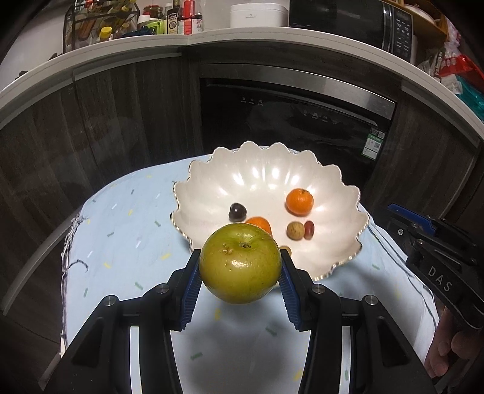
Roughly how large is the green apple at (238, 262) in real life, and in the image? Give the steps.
Real span ~ 4.5 cm
Opposite edges: (212, 233), (267, 293)
Span in pixels = sqrt((267 - 212)**2 + (293 - 233)**2) = 81 px
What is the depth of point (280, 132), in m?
0.507
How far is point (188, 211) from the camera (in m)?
0.253
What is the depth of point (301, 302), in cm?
7.1
